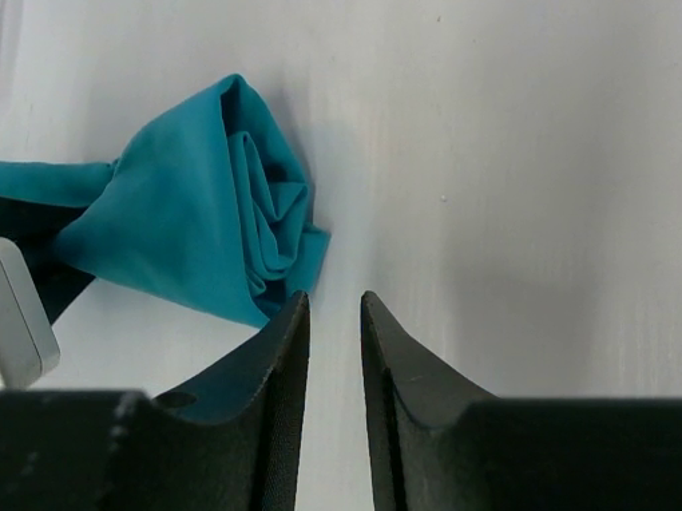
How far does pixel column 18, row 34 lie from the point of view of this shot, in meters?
0.430

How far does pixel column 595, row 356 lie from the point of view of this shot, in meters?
0.184

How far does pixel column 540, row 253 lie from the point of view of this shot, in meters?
0.195

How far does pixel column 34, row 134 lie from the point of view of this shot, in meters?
0.406

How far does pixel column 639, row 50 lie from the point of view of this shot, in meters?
0.179

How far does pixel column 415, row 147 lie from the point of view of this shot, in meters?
0.226

